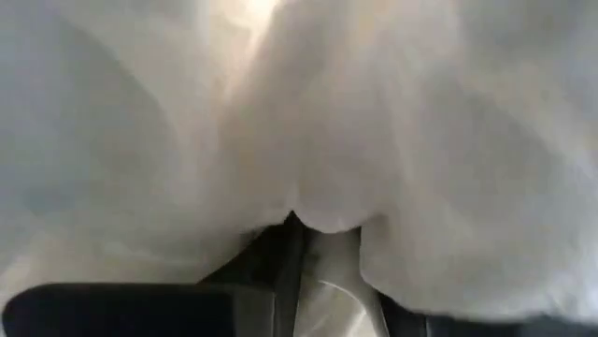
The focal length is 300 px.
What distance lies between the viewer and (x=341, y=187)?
86mm

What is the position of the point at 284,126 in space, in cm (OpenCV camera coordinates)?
(-0.6, -1.3, 9.1)

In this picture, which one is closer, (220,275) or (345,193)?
(220,275)

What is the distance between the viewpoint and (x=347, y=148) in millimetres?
87

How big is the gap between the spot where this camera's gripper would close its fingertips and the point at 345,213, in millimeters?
24

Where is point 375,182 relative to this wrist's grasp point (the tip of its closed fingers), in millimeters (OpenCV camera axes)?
(10, -15, -24)

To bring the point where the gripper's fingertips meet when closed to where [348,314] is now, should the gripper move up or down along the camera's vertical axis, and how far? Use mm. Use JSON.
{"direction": "down", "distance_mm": 23}

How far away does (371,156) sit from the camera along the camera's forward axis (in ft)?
0.281

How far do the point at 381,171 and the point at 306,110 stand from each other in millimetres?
28

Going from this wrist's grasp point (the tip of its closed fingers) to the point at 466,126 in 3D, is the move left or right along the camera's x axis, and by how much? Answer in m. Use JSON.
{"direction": "right", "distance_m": 0.036}

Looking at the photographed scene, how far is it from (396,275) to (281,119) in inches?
2.14

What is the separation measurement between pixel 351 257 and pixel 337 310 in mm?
15

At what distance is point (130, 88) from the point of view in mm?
91

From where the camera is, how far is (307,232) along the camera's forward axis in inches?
3.73

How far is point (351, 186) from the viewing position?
0.281 feet

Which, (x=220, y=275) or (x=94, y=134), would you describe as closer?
(x=220, y=275)

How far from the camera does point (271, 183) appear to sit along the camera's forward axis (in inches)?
3.55

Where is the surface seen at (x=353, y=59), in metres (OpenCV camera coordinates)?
(0.015, -0.033, 0.090)

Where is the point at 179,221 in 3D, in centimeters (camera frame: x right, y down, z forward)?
(-3.7, 1.6, 9.0)

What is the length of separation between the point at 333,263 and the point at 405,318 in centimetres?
2.4

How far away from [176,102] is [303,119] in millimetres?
40

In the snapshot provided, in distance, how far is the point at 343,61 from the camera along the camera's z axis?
3.55 inches

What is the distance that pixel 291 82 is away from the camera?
92 mm
